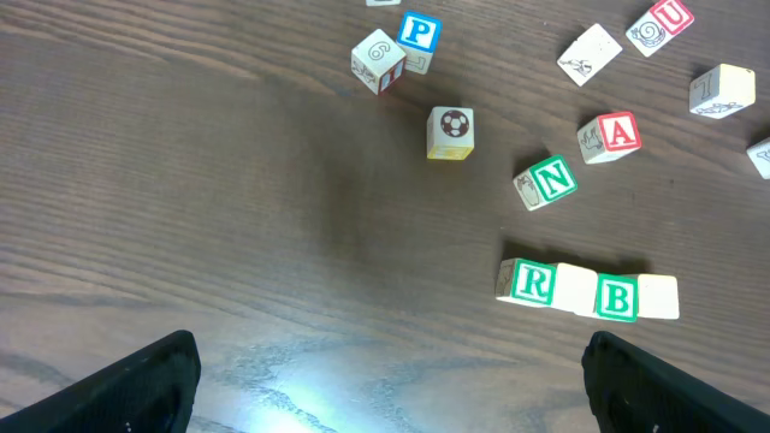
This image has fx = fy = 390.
the blue-lettered cube @ (421, 28) left/right of gripper:
right
end effector lateral offset to the block @ (594, 48) (centimetres; positive means right):
+16.4
the block @ (594, 48) vert. offset from the gripper's centerline, wrist cam (centimetres; positive means up):
+5.7
